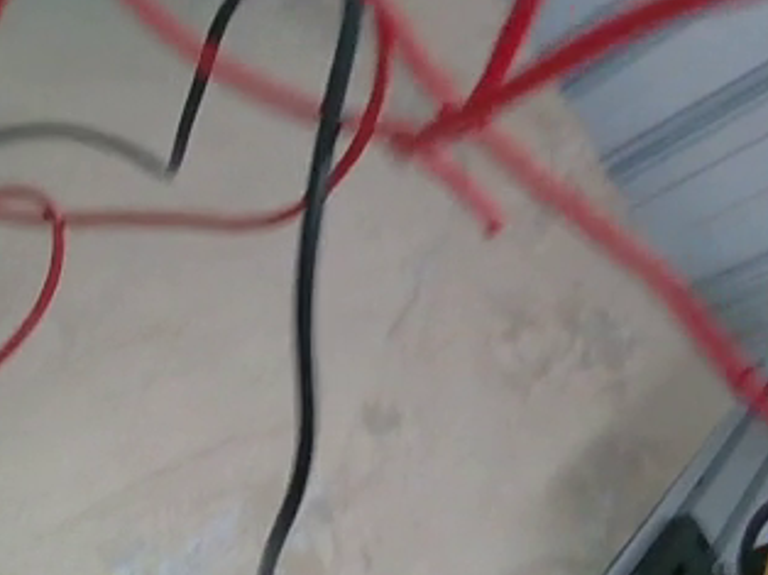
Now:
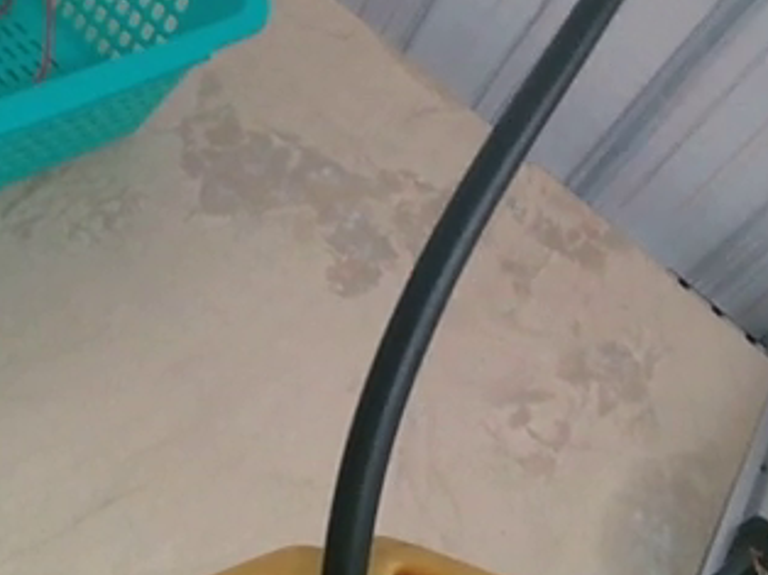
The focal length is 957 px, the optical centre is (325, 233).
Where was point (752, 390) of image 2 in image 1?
[709, 411]
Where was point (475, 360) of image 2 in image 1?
[485, 267]
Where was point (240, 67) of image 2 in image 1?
out of view
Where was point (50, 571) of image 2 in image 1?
[44, 260]
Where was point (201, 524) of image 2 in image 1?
[201, 288]
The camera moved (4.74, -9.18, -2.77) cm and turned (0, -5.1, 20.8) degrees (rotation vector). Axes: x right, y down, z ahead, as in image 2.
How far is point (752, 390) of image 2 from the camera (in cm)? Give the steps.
In image 1: (709, 411)
Lens distortion: small
Without the rotation = (709, 411) rotated by (0, 5.1, -20.8) degrees = (851, 249)
Parallax in y = 249 − 390 = -141 px
Pixels from centre = 249 − 233 = 16 px
Depth = (focal length × move down − pixels from centre × move ahead) ÷ parallax = (957 × (-9.18) − 16 × (-2.77)) ÷ (-141) = (-8785.26 − (-44.32)) ÷ (-141) = -8740.94 ÷ (-141) = 62.0 cm
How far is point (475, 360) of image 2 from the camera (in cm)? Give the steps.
In image 1: (485, 267)
Lens distortion: small
Without the rotation = (485, 267) rotated by (0, 5.1, -20.8) degrees = (574, 192)
Parallax in y = 192 − 360 = -168 px
Pixels from centre = 192 − 233 = -41 px
Depth = (focal length × move down − pixels from centre × move ahead) ÷ parallax = (957 × (-9.18) − (-41) × (-2.77)) ÷ (-168) = (-8785.26 − 113.57) ÷ (-168) = -8898.83 ÷ (-168) = 53.0 cm
